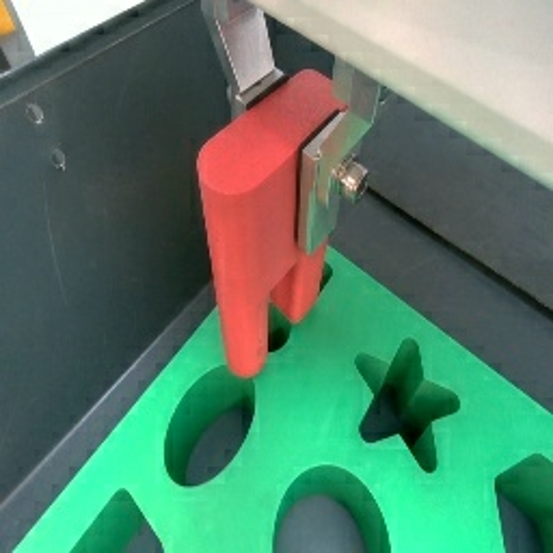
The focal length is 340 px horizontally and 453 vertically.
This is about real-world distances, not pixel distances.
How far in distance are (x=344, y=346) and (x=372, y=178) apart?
0.559 feet

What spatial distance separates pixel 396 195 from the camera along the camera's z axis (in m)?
0.311

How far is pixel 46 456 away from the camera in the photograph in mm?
219

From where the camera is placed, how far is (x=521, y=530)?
0.193m

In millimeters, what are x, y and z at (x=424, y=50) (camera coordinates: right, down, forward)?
(31, -34, 68)

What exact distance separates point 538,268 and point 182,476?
283mm

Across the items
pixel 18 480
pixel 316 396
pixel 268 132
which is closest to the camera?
pixel 268 132

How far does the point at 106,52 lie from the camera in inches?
7.31

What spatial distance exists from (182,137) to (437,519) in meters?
0.223

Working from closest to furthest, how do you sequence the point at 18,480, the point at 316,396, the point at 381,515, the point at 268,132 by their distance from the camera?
the point at 268,132
the point at 381,515
the point at 316,396
the point at 18,480

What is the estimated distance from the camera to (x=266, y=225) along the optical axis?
4.53 inches

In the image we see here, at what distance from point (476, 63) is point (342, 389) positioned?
0.144m

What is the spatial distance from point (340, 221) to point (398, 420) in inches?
5.63

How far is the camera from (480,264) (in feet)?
0.922

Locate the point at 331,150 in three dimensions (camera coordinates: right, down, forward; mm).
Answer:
(20, -30, 108)

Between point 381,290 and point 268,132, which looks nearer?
point 268,132

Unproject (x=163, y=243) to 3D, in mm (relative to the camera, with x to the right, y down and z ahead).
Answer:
(-77, -18, 243)

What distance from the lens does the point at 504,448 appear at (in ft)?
0.553

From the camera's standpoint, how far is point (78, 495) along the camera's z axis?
0.532 ft

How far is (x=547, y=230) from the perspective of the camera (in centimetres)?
25.3

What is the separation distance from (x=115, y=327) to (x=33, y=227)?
72 millimetres

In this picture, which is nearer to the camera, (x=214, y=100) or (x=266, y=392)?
(x=266, y=392)

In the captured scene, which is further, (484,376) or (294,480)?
(484,376)
